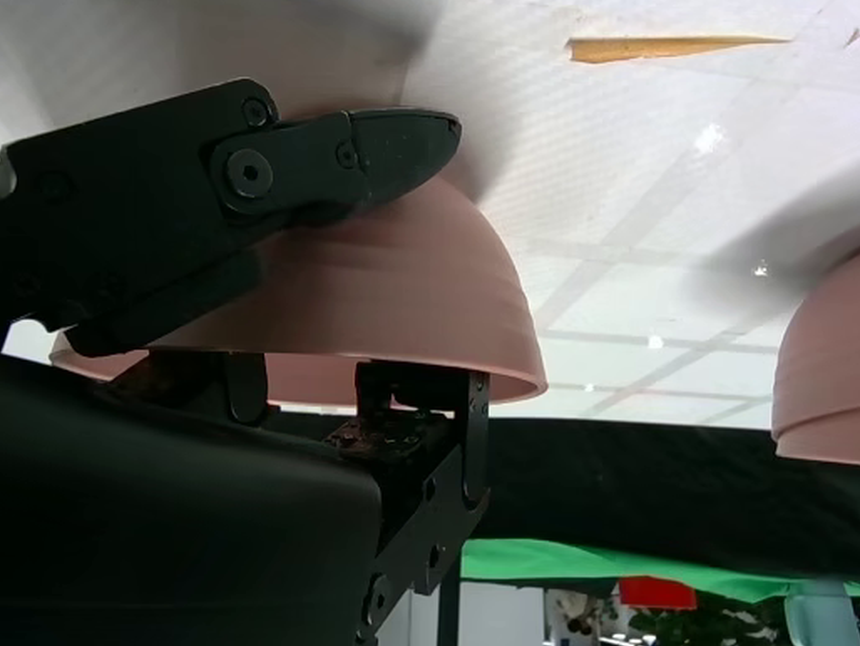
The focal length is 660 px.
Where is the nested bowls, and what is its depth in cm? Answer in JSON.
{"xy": [857, 369], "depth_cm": 19.2}
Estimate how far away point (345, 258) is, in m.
0.122
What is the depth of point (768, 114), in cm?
15.9
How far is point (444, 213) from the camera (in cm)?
13.3
